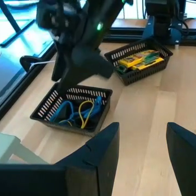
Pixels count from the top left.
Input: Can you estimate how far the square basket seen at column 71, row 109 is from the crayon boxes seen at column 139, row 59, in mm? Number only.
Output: 218
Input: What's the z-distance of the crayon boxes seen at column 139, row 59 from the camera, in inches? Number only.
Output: 18.1
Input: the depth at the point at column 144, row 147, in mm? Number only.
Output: 348
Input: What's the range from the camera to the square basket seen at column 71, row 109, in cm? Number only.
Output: 44.8
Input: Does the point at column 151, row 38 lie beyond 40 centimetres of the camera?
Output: Yes.
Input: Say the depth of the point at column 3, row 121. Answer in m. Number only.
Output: 0.493
